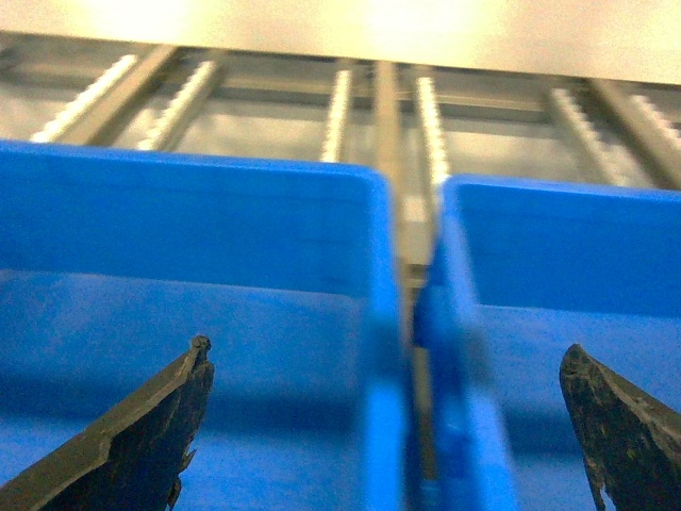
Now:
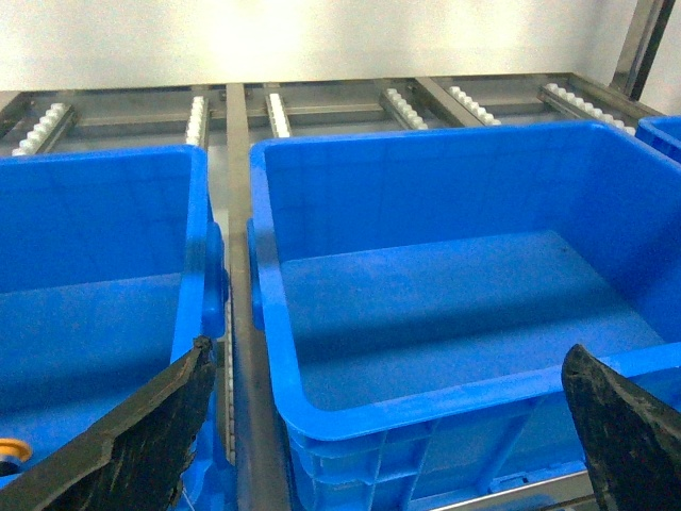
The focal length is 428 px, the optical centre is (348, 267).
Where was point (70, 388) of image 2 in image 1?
hidden
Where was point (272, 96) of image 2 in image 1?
[422, 80]
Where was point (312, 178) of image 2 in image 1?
[497, 224]
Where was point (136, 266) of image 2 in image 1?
[275, 278]
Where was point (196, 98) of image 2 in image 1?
[342, 72]
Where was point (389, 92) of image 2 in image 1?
[556, 92]
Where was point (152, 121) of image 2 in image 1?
[293, 91]
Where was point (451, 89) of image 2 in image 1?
[633, 99]
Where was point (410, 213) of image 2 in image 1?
[597, 278]
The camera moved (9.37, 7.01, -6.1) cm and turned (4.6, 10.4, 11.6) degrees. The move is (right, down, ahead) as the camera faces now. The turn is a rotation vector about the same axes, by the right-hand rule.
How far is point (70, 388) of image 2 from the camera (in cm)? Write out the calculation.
Same point in image 1: hidden, so can't triangulate
Depth ~ 39.8 cm
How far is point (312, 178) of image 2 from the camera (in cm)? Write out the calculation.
Same point in image 1: (497, 224)
Lens distortion: small
Corrected for the turn = (497, 224) rotated by (-4.6, -10.4, -11.6) degrees = (406, 239)
Parallax in x = 406 - 312 = 94 px
Pixels from centre = 406 - 348 = 58 px
Depth = (focal length * move right - pixels from centre * move ahead) / parallax = (428 * 9.37 - 58 * (-6.1)) / 94 = (4010.36 - (-353.8)) / 94 = 4364.16 / 94 = 46.4 cm
